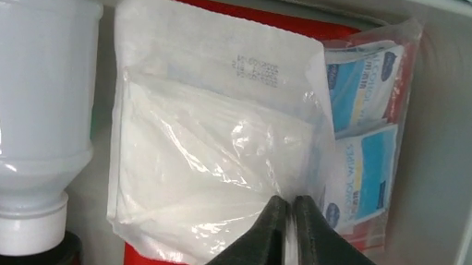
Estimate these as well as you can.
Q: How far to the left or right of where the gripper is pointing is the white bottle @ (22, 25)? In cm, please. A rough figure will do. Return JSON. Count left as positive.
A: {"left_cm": 8}
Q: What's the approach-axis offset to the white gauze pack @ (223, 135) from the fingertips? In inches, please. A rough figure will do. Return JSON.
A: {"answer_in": 1}
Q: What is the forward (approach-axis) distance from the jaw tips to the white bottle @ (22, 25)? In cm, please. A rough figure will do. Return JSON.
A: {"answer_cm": 3}
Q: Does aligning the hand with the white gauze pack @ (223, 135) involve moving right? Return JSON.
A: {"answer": false}
